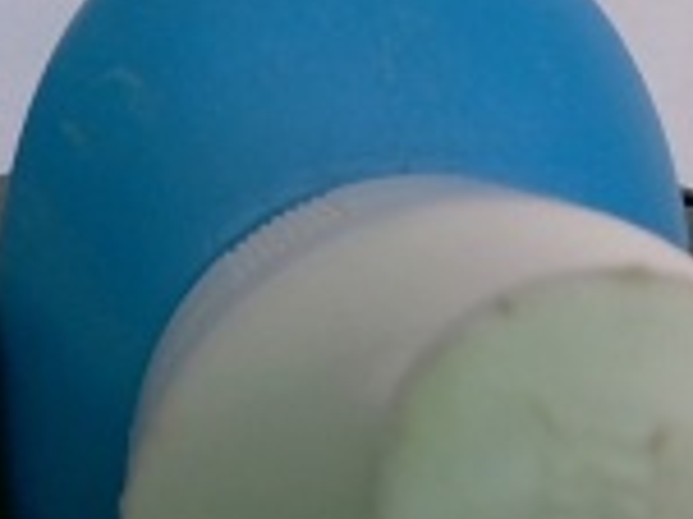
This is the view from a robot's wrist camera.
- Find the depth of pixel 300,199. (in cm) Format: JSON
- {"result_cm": 7.5}
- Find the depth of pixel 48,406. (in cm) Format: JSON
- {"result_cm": 8.3}
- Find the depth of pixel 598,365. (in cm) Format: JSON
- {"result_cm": 5.7}
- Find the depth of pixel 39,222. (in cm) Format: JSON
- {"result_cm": 8.4}
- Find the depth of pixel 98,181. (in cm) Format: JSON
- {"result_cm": 8.1}
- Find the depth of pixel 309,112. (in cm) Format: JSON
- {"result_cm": 7.8}
